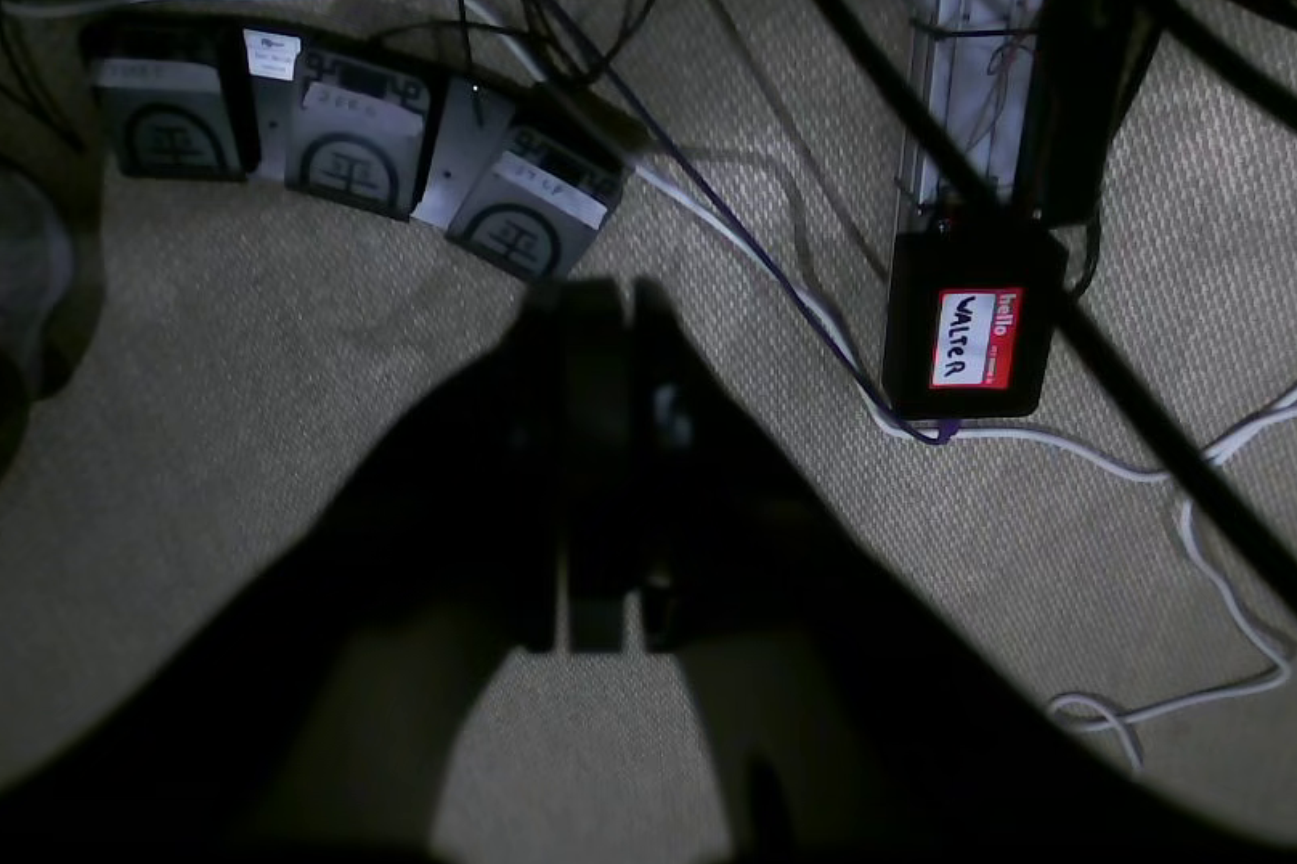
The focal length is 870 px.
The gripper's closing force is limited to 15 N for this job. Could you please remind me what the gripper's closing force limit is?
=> The gripper's closing force is limited to 15 N.
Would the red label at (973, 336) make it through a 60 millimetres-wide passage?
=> Yes
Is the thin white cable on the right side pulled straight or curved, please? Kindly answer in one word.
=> Curved
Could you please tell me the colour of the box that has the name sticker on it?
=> Black
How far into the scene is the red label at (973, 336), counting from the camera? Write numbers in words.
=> Five hundred thirty-nine millimetres
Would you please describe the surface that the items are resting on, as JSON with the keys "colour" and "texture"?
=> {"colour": "greyish beige", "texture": "woven"}
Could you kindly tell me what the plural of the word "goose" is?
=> Geese
